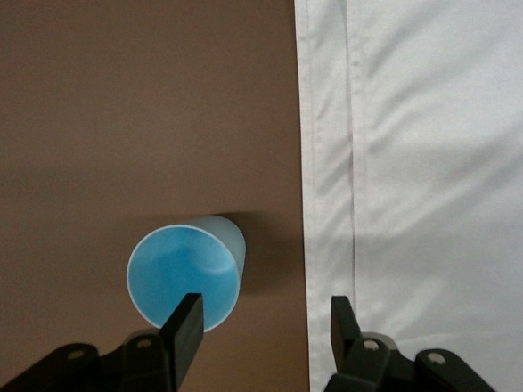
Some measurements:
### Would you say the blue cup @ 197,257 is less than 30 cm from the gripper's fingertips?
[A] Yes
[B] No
[A] Yes

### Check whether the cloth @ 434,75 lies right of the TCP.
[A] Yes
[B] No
[A] Yes

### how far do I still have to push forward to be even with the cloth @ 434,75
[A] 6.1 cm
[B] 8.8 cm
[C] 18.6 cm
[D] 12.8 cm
[D] 12.8 cm

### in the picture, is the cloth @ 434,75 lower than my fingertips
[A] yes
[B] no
[B] no

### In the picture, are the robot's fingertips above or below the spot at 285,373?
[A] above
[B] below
[A] above

